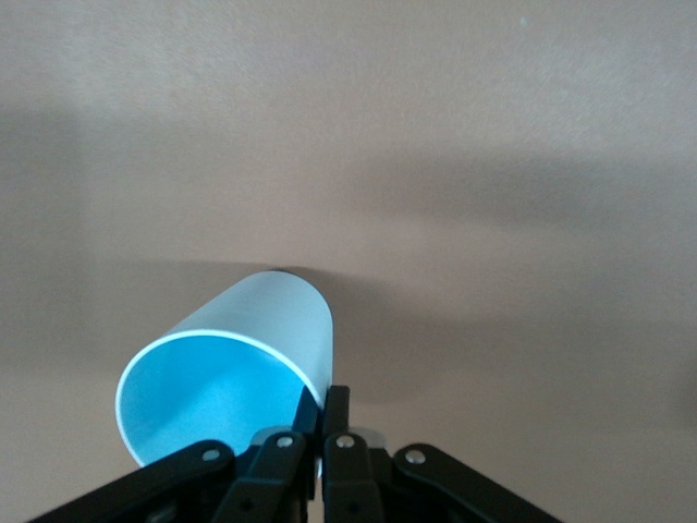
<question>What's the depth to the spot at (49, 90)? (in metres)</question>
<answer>0.197 m</answer>
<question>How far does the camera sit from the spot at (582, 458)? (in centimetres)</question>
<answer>26.7 cm</answer>
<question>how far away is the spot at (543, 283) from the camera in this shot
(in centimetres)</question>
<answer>22.7 cm</answer>
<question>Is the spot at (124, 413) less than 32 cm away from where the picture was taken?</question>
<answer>yes</answer>
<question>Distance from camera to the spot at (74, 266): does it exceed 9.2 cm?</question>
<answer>yes</answer>
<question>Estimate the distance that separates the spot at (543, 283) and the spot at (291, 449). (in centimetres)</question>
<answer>16.9 cm</answer>
